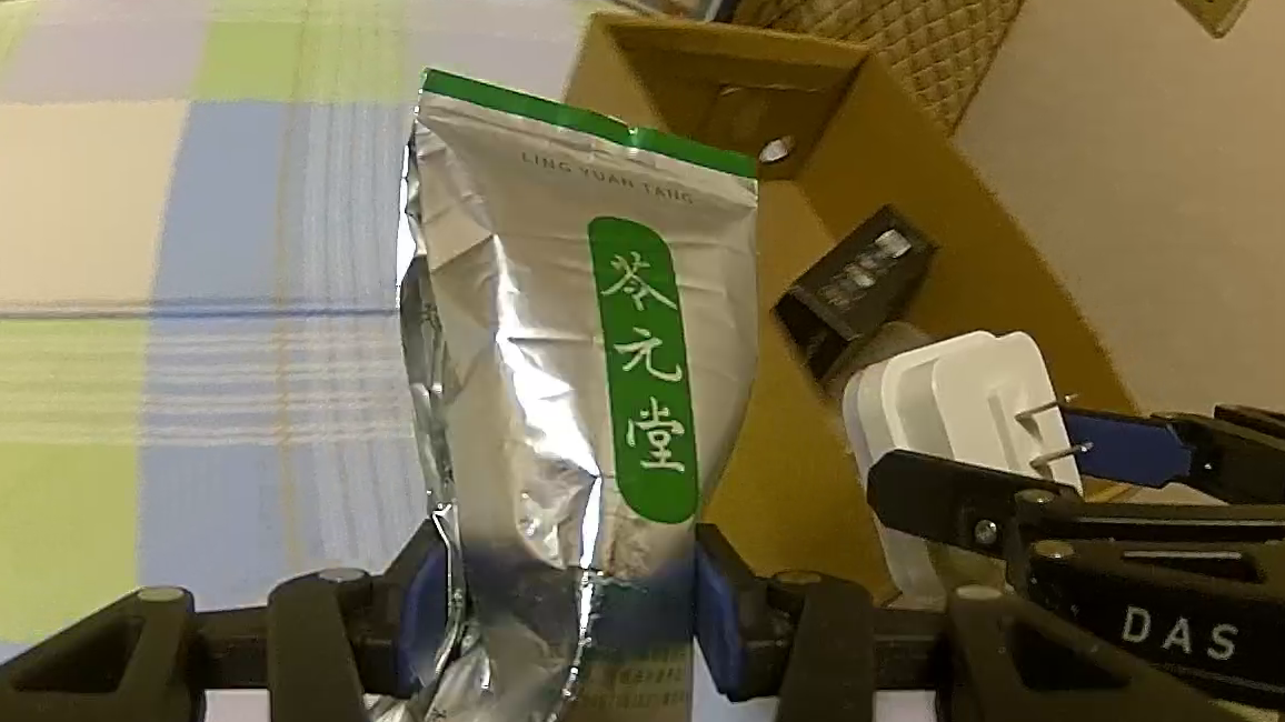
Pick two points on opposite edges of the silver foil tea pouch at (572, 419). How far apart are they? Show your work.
Actual size ≈ 5.8 cm
Endpoints: (416, 416), (740, 423)
Apparent size = √((740 − 416)² + (423 − 416)²) = 324 px
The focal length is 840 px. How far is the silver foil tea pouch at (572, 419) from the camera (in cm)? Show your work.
Distance from the camera = focal length × actual size ÷ apparent size = 840 × 5.8 ÷ 324 = 15.0 cm
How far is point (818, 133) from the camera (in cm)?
57.0
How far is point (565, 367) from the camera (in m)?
0.138
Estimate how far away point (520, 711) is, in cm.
12.6
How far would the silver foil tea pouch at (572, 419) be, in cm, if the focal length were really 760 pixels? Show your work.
Distance from the camera = focal length × actual size ÷ apparent size = 760 × 5.8 ÷ 324 = 13.6 cm
